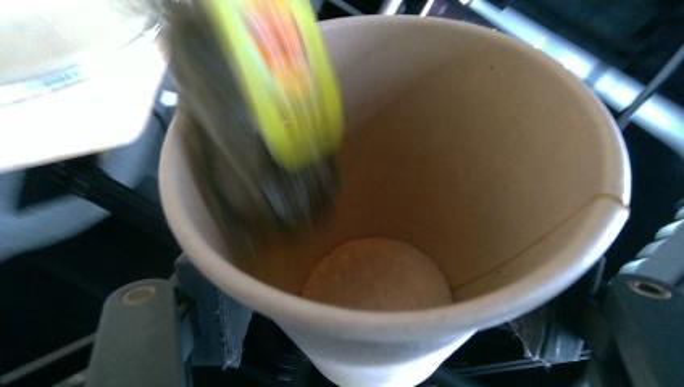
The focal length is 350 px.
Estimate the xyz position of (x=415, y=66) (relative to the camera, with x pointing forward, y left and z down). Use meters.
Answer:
(0.092, -0.020, -0.033)

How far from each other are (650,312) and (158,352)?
8.1 cm

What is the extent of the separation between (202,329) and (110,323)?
0.02 meters

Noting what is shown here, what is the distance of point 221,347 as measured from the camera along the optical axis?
0.07 m

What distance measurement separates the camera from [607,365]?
0.06 m

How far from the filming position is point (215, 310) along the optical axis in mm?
72

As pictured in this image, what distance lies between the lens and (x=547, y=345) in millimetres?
75

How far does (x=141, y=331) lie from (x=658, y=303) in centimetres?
8.9

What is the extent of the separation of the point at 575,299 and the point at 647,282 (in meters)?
0.01

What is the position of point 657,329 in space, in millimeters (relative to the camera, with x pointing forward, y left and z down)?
(55, -50, 22)

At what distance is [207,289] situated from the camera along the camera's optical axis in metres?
0.07

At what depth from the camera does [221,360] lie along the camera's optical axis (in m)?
0.08

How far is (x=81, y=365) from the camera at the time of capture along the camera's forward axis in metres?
0.06

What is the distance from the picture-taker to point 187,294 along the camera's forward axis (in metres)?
0.07
